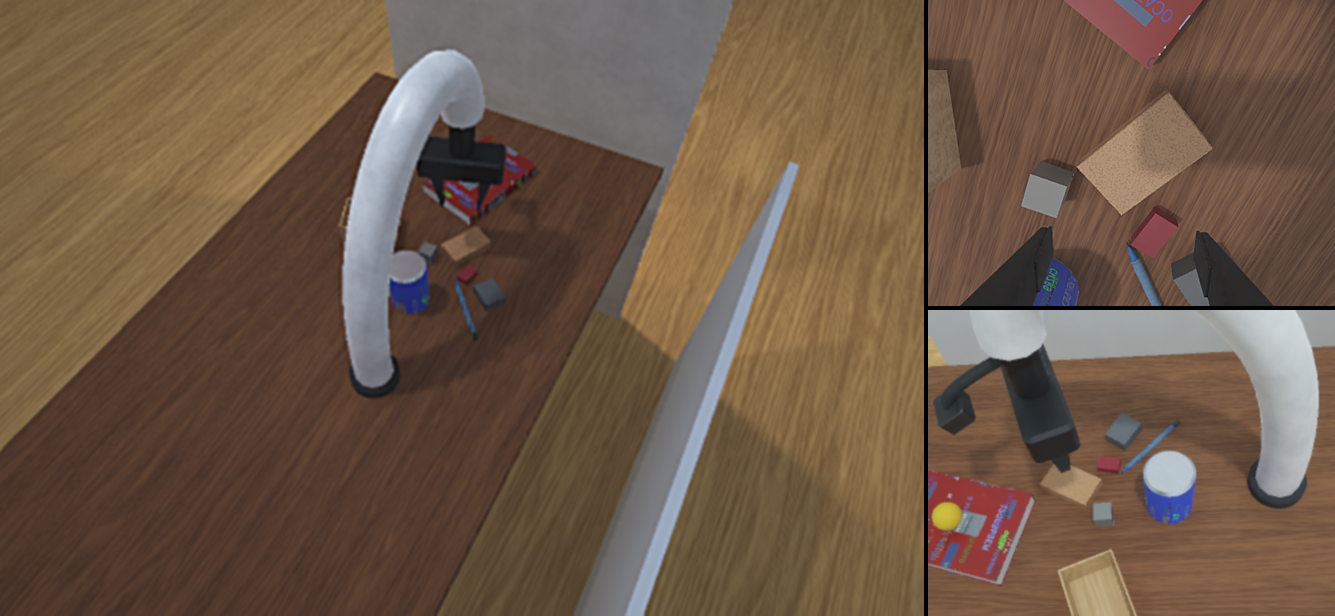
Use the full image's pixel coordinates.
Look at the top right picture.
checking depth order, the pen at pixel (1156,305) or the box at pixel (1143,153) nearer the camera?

The box, I think.

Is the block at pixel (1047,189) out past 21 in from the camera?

No

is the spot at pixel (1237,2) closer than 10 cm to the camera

No

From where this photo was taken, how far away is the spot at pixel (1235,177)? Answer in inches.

Looks like 10.9 in.

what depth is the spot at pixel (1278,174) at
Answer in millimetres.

Approximately 274 mm.

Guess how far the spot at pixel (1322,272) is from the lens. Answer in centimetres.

I'd estimate 30.2 cm.

